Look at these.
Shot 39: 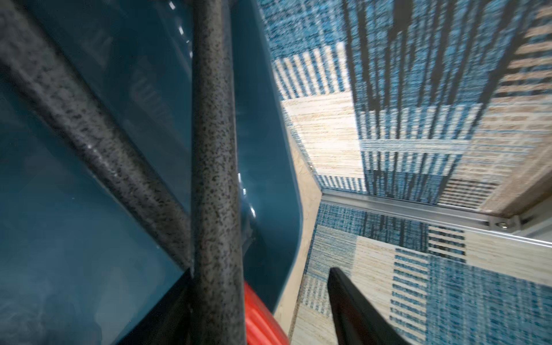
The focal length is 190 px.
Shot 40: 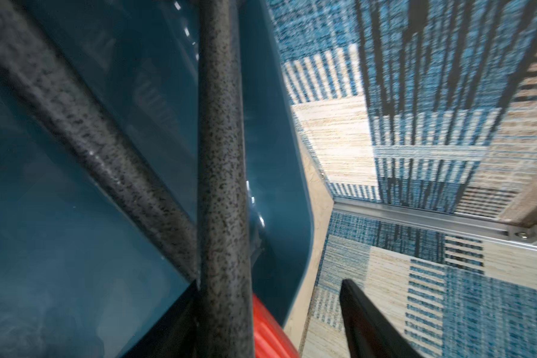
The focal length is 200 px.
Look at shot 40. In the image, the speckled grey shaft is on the left.
